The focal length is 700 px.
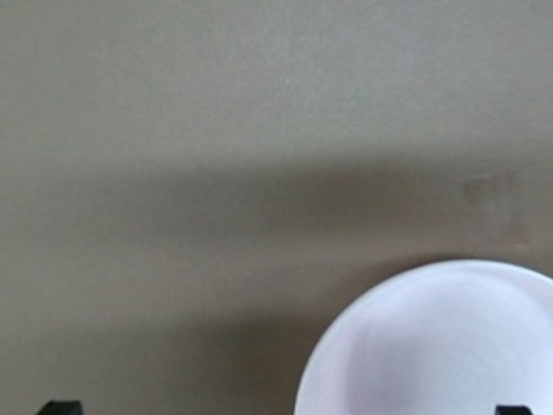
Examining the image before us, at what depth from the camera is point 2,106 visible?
0.914 feet

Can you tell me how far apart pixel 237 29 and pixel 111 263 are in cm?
10.5

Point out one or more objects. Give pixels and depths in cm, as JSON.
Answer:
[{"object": "pink bowl", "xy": [473, 410], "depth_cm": 27.3}]

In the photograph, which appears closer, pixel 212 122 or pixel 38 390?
pixel 212 122

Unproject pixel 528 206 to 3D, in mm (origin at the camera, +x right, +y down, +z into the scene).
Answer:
(97, 0, 260)

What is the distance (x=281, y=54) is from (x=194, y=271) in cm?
9.1

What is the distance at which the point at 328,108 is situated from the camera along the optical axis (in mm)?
263

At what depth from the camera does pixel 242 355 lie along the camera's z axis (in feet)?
0.930

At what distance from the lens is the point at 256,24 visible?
0.857 ft

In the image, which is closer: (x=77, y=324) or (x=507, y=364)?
(x=507, y=364)

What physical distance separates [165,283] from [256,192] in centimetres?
5.2

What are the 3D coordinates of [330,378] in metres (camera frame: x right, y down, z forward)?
(0.021, 0.066, 0.273)

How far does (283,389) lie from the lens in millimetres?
284

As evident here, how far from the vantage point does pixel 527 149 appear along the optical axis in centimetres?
25.6

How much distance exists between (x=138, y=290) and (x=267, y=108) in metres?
0.089

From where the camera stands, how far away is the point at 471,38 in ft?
0.828

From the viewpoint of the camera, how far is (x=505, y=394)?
0.886 feet

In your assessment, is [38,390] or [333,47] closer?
[333,47]
